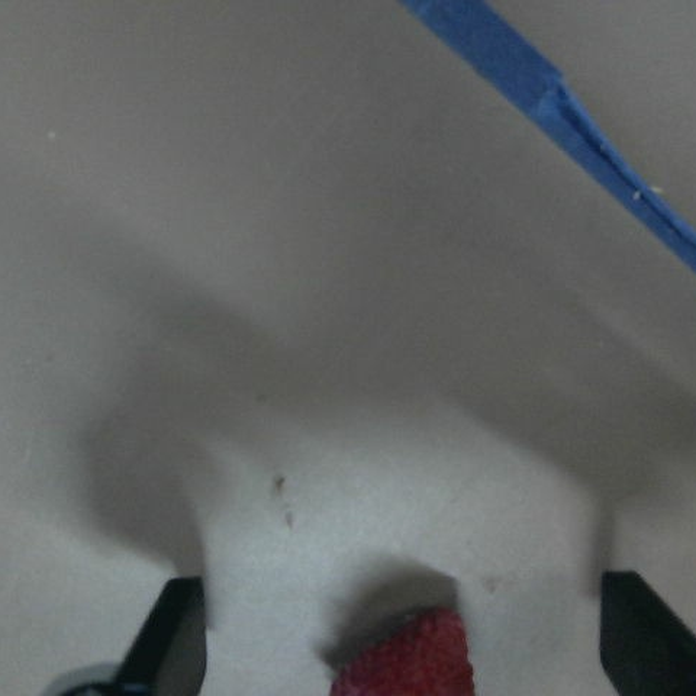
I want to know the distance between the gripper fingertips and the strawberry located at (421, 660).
approximately 2.7cm

